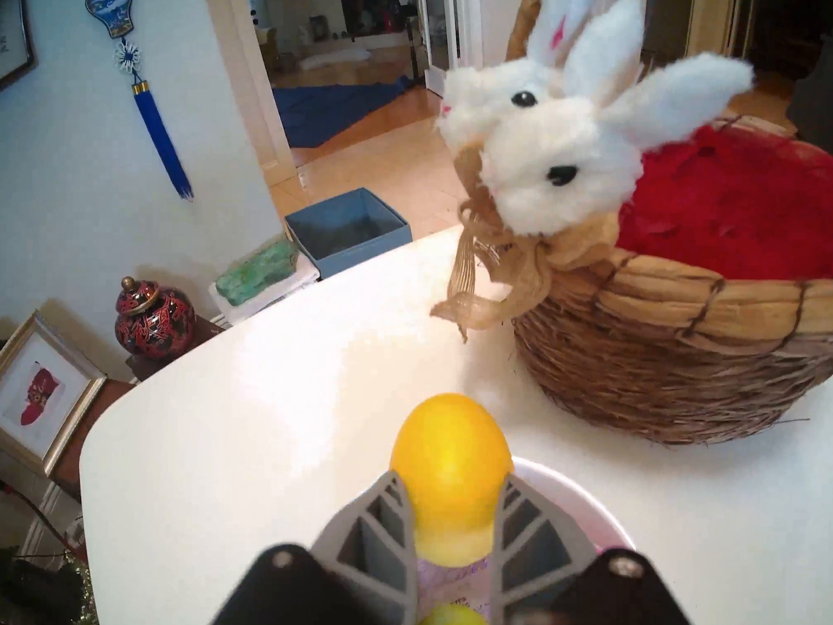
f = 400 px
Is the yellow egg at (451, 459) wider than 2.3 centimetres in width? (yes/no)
yes

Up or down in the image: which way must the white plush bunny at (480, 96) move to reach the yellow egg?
down

